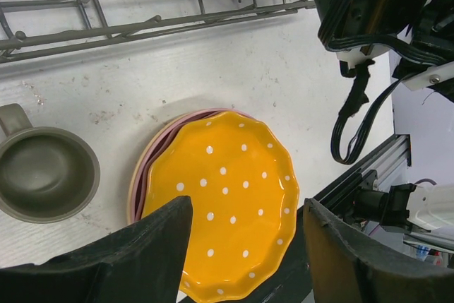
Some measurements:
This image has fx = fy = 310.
left or right from the fingertips to the scalloped orange white-dotted plate at (224, 164) ... Left
jaw tip to the grey-green cup distance ... 189 mm
fingertip-to-handle at (13, 119) distance ... 169 mm
fingertip plane to the scalloped orange white-dotted plate at (224, 164) ... 129 mm
